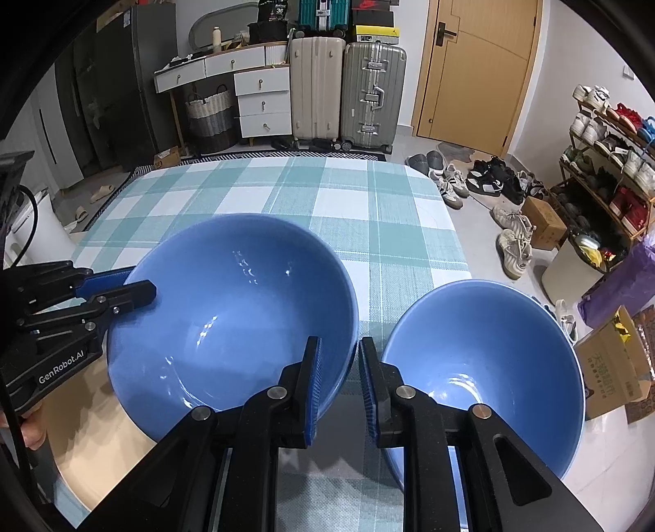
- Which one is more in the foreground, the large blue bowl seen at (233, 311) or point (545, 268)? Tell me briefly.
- That would be the large blue bowl seen at (233, 311).
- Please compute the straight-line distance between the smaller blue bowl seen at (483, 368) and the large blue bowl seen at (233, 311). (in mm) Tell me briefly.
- My estimate is 241mm.
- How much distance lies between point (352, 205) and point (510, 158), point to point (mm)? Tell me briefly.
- Just about 2596mm.
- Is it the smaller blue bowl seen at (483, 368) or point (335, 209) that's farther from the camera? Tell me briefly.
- point (335, 209)
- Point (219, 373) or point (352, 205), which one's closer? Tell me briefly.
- Closer: point (219, 373)
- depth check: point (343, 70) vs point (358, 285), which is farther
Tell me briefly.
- Point (343, 70) sits farther back.
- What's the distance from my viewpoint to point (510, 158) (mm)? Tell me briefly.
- Looks like 1909mm.
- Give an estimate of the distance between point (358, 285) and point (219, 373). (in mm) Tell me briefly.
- Looks like 176mm.
